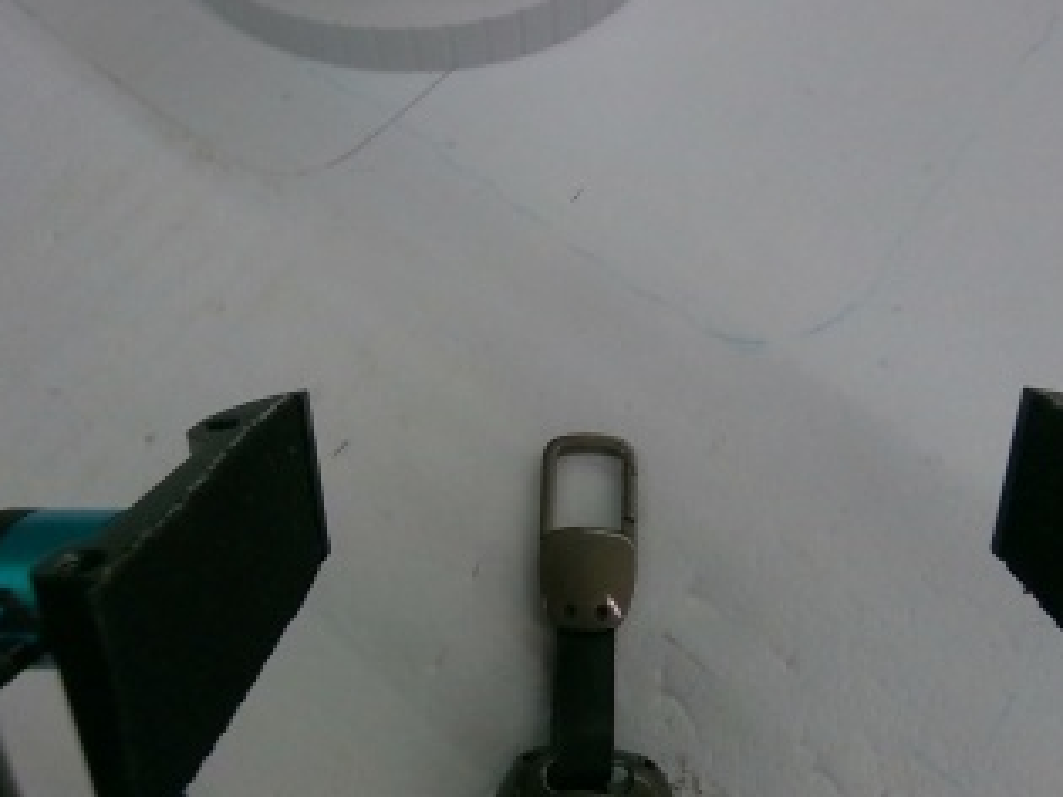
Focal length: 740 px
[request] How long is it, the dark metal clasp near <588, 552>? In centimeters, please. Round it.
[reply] Somewhere around 4 cm.
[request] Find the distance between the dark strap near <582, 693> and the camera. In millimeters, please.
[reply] 140 mm.
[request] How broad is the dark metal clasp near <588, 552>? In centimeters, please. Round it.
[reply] About 2 cm, judging by the image.
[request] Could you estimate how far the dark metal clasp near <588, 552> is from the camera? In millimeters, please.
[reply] 151 mm or so.
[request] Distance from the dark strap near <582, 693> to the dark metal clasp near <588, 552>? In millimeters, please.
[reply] approx 27 mm
